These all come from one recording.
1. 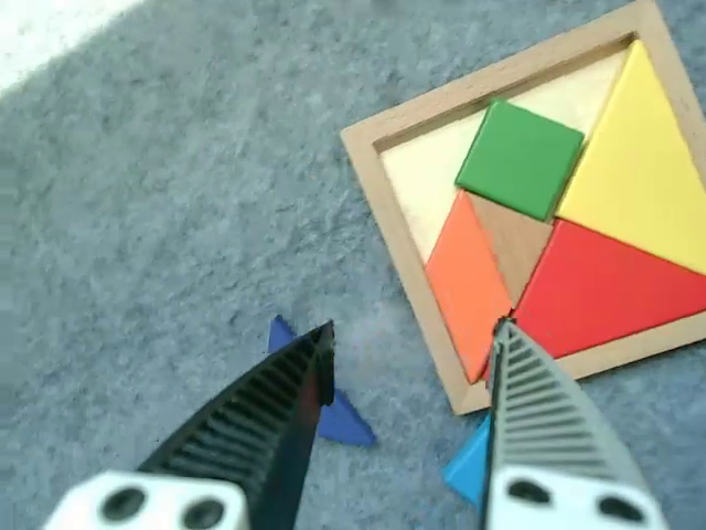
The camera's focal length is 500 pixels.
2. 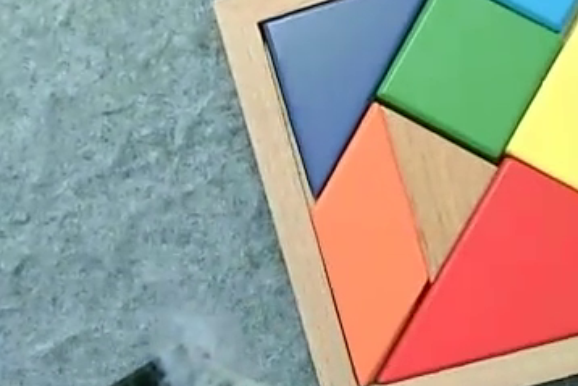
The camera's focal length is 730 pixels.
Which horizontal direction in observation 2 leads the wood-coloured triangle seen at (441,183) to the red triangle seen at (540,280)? right
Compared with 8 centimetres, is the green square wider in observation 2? no
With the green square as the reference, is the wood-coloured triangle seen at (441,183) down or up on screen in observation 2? down
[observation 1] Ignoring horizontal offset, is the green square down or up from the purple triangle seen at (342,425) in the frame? up
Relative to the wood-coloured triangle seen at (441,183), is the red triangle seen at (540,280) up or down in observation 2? down
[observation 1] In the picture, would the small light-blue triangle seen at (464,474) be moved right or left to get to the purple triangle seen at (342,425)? left
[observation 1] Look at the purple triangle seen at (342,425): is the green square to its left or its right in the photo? right
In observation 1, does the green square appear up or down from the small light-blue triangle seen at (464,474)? up
